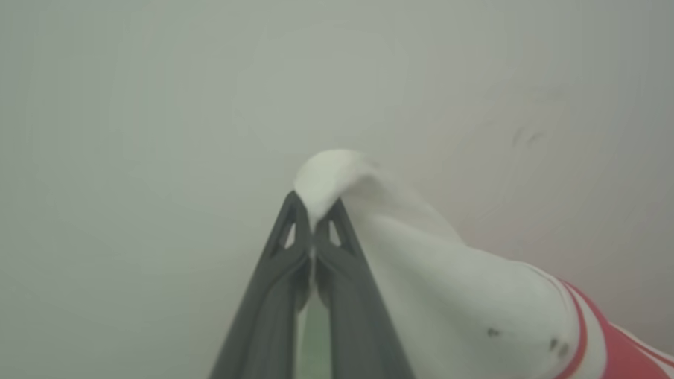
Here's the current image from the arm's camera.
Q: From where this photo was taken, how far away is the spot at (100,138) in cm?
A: 23.8 cm
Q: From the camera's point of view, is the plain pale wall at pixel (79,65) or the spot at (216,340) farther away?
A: the spot at (216,340)
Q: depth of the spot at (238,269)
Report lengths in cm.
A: 27.1 cm
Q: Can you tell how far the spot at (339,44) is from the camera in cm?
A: 23.1 cm
